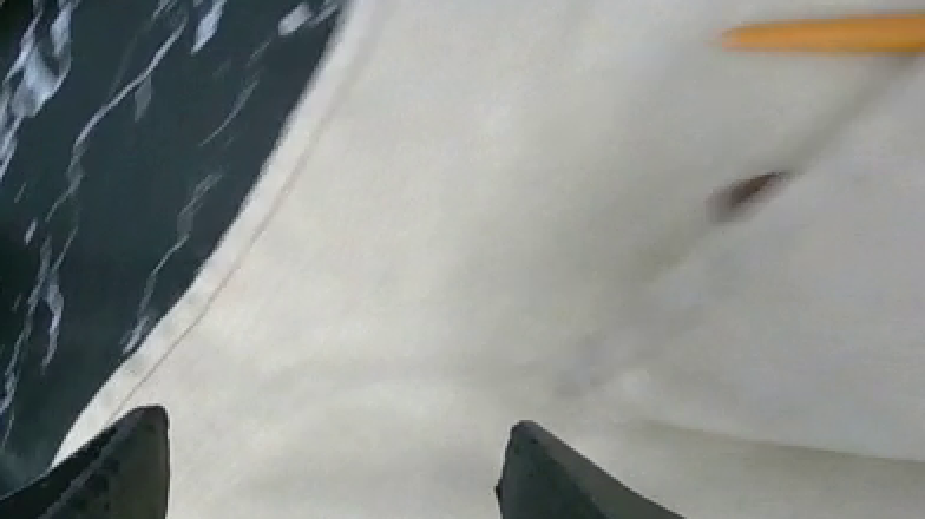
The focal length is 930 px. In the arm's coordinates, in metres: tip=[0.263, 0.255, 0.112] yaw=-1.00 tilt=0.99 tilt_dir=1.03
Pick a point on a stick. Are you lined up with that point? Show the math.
Stick: at (845, 34)
Going straight down, the gripper lands at: (545, 384)
Error right in the image ≈ 0.066 m
Error up in the image ≈ 0.073 m
Image right, in the arm's axes = (cos(yaw), sin(yaw)) = (cos(-1.00), sin(-1.00)) = (0.540, -0.841)
Image up, in the arm's axes = (-sin(yaw), cos(yaw)) = (0.841, 0.540)
Move = error right × image right + error up × image up = 0.066 × (0.540, -0.841) + 0.073 × (0.841, 0.540) = (0.097, -0.016) m
Target = tip + move = (0.263, 0.255) + (0.097, -0.016) = (0.360, 0.239) m
Length of the move = √(0.097² + (-0.016)²) = 0.098 m
Lined up (within 0.02 m)? 0.098 ≥ 0.02, so no
